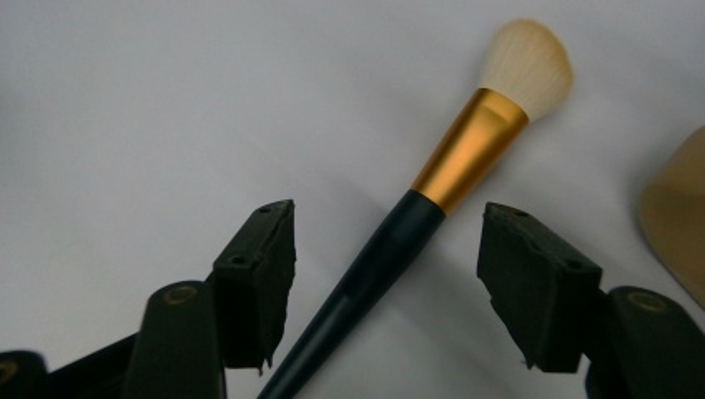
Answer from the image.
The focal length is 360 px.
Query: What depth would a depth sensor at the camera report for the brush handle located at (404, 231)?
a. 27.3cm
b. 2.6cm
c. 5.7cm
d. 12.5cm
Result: d.
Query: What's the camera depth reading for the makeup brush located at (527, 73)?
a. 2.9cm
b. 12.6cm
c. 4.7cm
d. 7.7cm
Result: b.
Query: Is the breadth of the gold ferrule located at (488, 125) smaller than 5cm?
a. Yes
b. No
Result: a.
